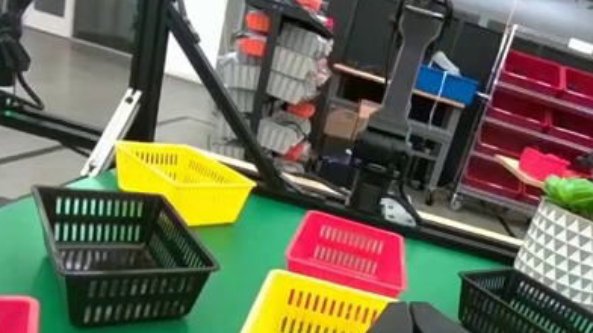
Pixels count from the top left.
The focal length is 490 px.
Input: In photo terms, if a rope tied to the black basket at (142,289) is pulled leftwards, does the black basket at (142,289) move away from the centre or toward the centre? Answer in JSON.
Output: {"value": "away from the centre"}
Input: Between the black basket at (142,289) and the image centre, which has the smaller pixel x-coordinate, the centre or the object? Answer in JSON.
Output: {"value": "the object"}
